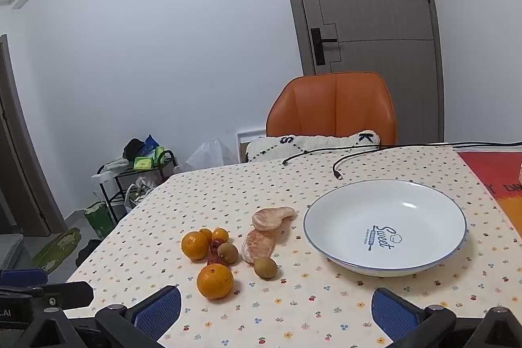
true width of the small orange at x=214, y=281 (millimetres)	43
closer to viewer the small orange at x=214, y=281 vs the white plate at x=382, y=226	small orange
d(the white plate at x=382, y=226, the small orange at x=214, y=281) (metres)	0.23
